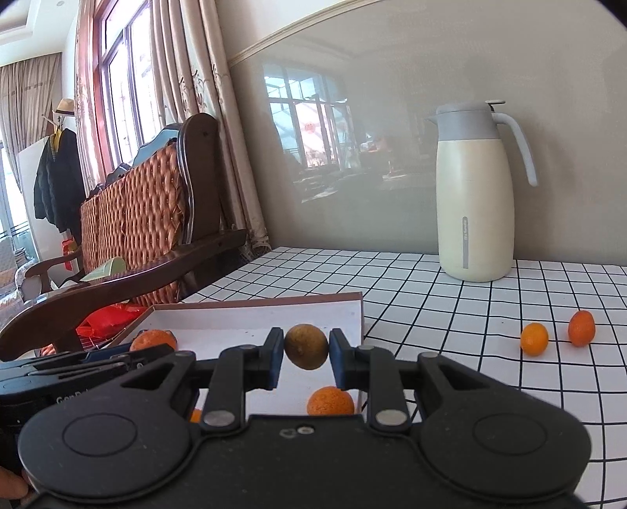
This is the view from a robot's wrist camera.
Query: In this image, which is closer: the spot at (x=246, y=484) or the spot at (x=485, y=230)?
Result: Pretty sure it's the spot at (x=246, y=484).
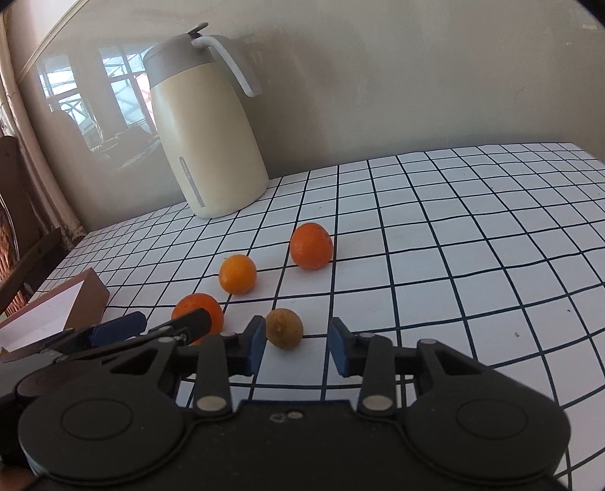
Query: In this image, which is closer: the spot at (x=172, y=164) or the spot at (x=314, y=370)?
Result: Pretty sure it's the spot at (x=314, y=370).
